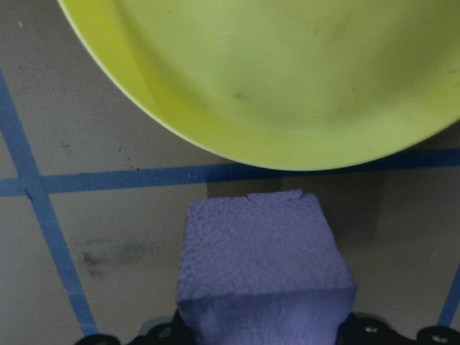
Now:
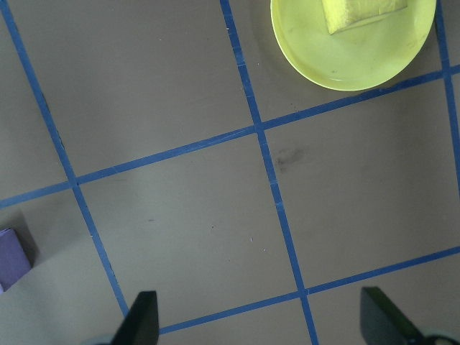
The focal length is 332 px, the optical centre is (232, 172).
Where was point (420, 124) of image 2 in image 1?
[411, 243]
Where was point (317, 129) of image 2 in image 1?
[180, 213]
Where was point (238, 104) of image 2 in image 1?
out of view
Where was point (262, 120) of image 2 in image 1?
[42, 172]
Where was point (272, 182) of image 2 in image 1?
[71, 291]
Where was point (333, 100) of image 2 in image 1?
[229, 163]
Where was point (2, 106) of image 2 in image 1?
out of view
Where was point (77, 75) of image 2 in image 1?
out of view
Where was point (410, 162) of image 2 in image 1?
[363, 300]
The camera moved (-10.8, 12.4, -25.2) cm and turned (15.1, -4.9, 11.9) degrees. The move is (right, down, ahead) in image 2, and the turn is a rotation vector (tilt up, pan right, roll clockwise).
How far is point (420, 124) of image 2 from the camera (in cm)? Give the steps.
Match in image 1: (411, 243)
Lens distortion: small
Corrected for the turn = (411, 243) rotated by (-15.1, 4.9, -11.9) degrees = (489, 299)
Parallax in y = 299 − 124 = 175 px
Pixels from centre = 299 − 172 = 127 px
Depth = (focal length × move down − pixels from centre × move ahead) / parallax = (332 × 12.4 − 127 × (-25.2)) / 175 = (4116.8 − (-3200.4)) / 175 = 7317.2 / 175 = 41.8 cm
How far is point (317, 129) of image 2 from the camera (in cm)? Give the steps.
Match in image 1: (180, 213)
Lens distortion: small
Corrected for the turn = (180, 213) rotated by (-15.1, 4.9, -11.9) degrees = (226, 314)
Parallax in y = 314 − 129 = 185 px
Pixels from centre = 314 − 172 = 142 px
Depth = (focal length × move down − pixels from centre × move ahead) / parallax = (332 × 12.4 − 142 × (-25.2)) / 185 = (4116.8 − (-3578.4)) / 185 = 7695.2 / 185 = 41.6 cm
